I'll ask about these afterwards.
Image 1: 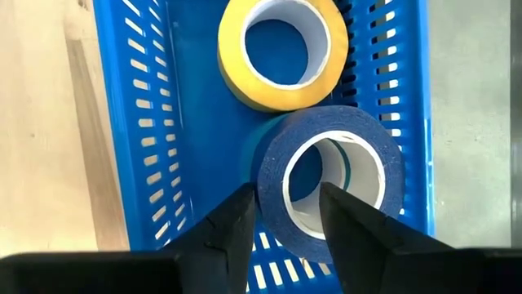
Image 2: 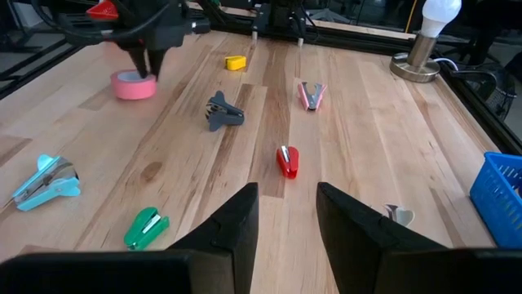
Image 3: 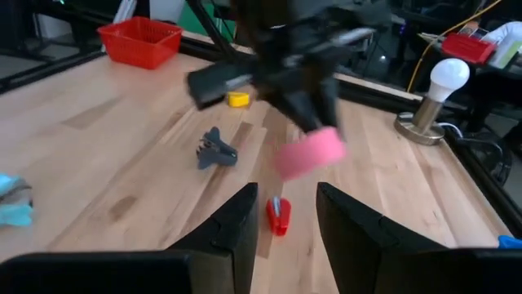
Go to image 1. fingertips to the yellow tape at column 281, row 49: 8.0 centimeters
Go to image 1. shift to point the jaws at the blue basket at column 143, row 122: 5.5 centimeters to the left, 3.1 centimeters up
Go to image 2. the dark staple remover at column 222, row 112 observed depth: 35.9 centimeters
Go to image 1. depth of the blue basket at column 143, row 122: 9.5 centimeters
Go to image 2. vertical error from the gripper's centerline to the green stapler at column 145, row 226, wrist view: 9.2 centimeters down
